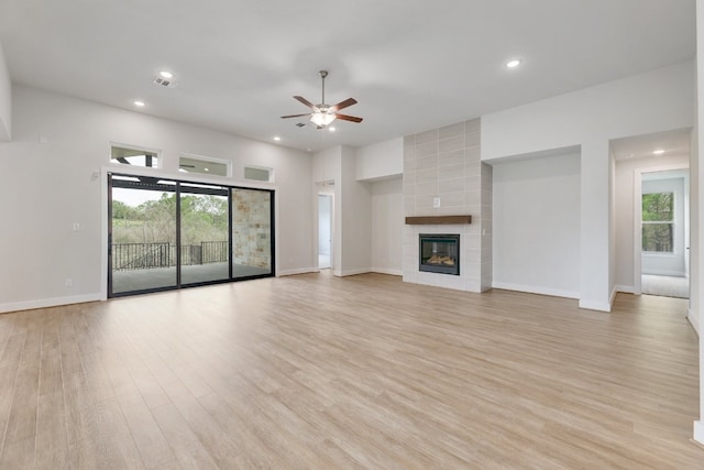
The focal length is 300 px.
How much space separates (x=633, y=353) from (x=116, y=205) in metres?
7.67

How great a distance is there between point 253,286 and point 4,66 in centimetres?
477

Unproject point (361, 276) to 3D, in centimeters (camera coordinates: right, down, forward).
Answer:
(24, 109, 775)

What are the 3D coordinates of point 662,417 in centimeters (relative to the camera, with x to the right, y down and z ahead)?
(204, 120, 195)

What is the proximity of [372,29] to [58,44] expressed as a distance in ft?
12.1

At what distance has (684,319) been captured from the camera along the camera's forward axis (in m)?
4.00

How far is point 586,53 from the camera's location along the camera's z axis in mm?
3648

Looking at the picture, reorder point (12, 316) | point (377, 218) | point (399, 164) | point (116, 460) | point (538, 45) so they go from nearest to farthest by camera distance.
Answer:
point (116, 460) → point (538, 45) → point (12, 316) → point (399, 164) → point (377, 218)

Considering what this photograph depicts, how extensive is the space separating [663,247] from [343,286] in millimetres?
8148

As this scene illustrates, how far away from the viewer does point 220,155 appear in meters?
6.62

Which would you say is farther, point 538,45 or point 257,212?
point 257,212

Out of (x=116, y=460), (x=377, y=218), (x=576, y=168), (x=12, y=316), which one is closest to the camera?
(x=116, y=460)

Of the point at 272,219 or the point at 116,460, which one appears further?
the point at 272,219

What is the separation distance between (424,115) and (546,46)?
2320 millimetres

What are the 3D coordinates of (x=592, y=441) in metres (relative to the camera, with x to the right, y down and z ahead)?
(1.39, 1.20, 1.72)

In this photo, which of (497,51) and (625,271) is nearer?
(497,51)

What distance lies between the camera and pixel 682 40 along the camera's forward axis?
337 centimetres

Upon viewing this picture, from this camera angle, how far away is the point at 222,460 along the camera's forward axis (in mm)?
1569

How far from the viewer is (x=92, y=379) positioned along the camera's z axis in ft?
8.03

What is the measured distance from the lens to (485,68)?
158 inches

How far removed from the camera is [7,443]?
171 cm

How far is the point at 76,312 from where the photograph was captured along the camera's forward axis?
443 cm

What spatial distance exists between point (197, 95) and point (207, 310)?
3.42 m
